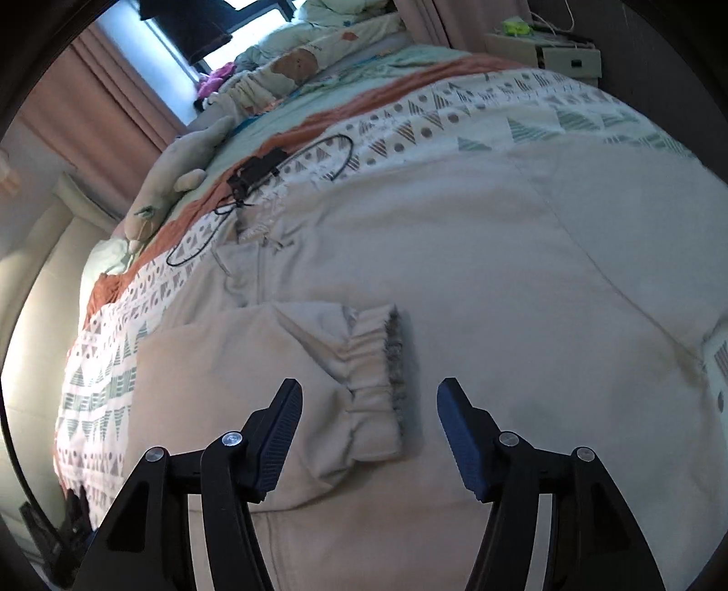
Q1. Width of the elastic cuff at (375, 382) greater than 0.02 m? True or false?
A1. true

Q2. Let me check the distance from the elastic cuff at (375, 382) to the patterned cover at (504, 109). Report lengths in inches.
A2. 16.3 in

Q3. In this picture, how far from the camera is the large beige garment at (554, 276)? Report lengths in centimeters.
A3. 18.7 cm

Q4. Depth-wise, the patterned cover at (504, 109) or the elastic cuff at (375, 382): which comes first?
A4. the elastic cuff

